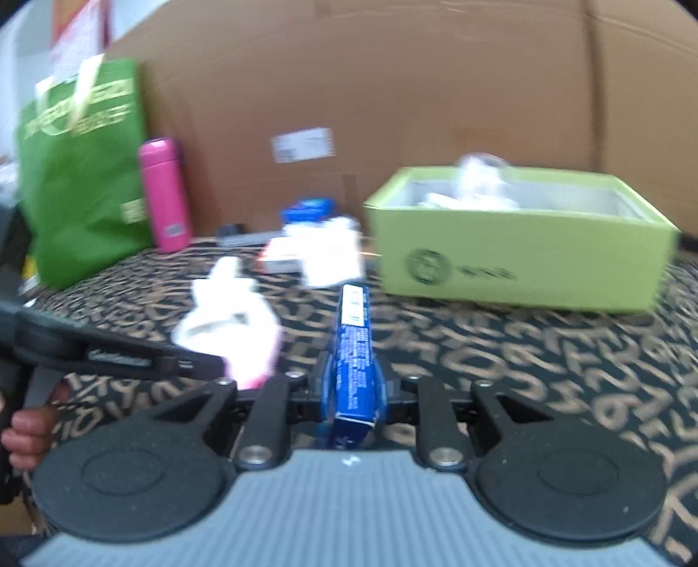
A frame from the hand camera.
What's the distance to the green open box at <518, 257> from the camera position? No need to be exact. About 24 centimeters
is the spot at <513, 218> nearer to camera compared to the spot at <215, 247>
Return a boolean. True
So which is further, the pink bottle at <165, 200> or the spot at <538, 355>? The pink bottle at <165, 200>
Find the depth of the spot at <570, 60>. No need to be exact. About 25 centimeters
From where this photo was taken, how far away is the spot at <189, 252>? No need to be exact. About 45 centimeters
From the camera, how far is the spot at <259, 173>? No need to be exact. About 43 centimeters
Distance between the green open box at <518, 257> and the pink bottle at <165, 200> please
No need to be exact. About 47 centimeters
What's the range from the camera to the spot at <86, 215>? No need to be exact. About 40 centimeters
